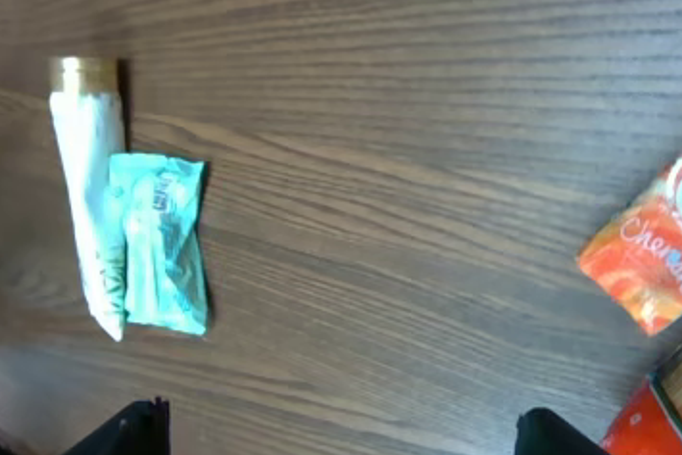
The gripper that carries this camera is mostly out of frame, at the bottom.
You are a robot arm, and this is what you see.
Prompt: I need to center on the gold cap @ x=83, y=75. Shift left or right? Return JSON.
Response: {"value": "left"}

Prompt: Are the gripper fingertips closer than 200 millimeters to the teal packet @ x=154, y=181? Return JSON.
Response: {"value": false}

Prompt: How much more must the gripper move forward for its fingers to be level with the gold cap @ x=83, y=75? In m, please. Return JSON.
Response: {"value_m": 0.366}

